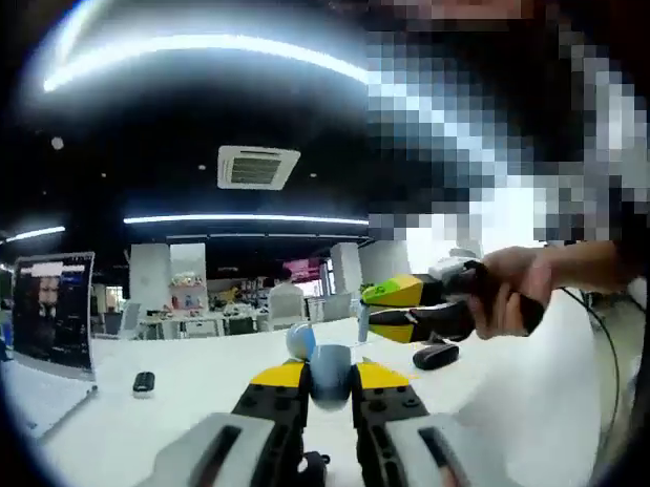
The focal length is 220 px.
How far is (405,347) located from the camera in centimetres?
45.3

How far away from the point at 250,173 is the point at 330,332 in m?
2.312

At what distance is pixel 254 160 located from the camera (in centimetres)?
231.0

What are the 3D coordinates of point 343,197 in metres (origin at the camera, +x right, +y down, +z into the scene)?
(0.338, -0.825, 3.926)

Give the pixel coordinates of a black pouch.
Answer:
[308,473]

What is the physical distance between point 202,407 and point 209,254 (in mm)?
5883

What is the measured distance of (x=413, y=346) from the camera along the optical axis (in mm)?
445

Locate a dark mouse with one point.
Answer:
(144, 383)

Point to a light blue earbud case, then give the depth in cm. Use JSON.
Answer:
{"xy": [327, 373], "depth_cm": 9.5}

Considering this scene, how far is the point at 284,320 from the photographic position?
8.367 feet

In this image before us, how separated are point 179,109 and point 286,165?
1.448 meters

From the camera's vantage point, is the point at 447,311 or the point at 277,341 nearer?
the point at 447,311

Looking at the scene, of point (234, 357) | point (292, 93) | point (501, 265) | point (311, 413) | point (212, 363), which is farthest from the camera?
point (292, 93)

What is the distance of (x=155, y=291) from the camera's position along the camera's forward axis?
148.06 inches

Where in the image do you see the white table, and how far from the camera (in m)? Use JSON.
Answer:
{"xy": [177, 401], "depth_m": 0.221}

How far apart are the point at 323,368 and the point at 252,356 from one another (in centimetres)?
54.7

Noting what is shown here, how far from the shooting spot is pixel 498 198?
11.280ft

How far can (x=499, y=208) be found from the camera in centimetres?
343.2

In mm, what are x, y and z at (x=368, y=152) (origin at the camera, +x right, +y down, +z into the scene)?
(564, -1213, 2728)

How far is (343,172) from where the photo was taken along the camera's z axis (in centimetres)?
312.4

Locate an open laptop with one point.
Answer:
(53, 313)

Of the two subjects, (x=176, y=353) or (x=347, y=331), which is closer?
(x=176, y=353)
